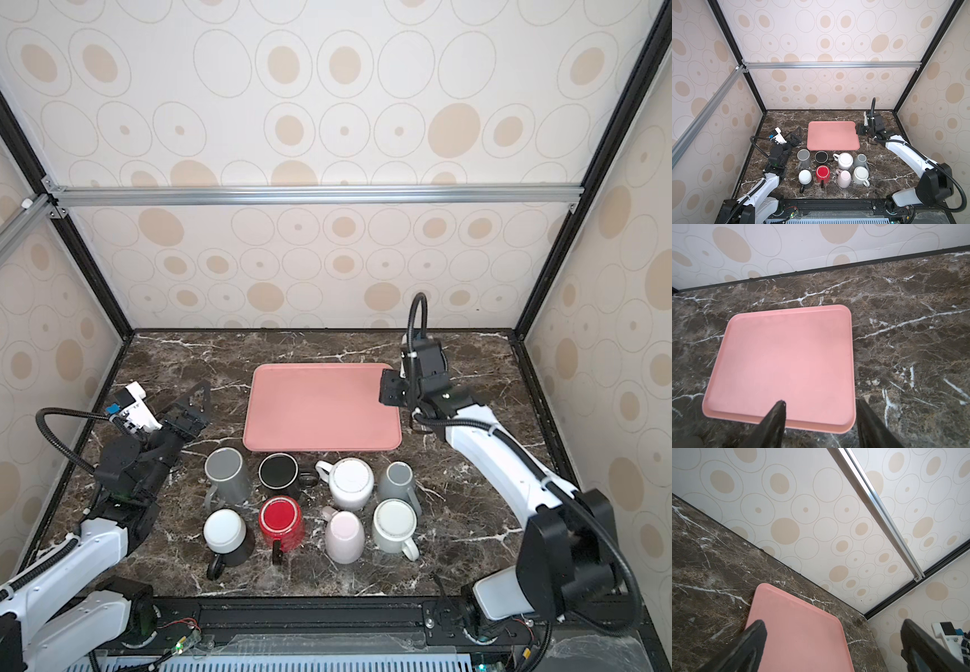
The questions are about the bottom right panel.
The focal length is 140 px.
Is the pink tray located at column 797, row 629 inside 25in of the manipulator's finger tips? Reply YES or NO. YES
